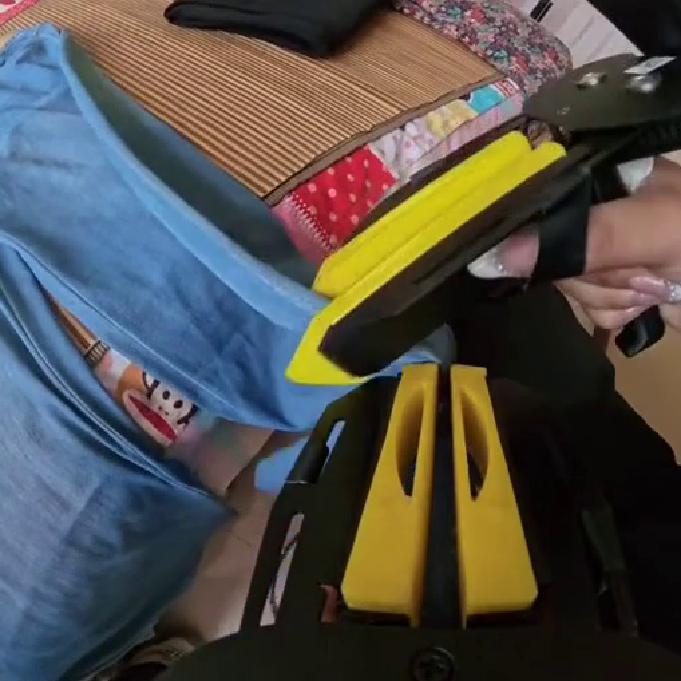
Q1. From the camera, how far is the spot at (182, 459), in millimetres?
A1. 277

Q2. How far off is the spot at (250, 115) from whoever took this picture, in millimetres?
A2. 369

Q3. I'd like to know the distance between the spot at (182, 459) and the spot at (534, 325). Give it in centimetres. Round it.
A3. 31

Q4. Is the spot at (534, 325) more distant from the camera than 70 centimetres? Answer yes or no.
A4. No

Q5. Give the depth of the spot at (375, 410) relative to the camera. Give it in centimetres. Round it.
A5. 10

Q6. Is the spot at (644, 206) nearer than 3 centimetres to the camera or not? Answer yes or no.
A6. No

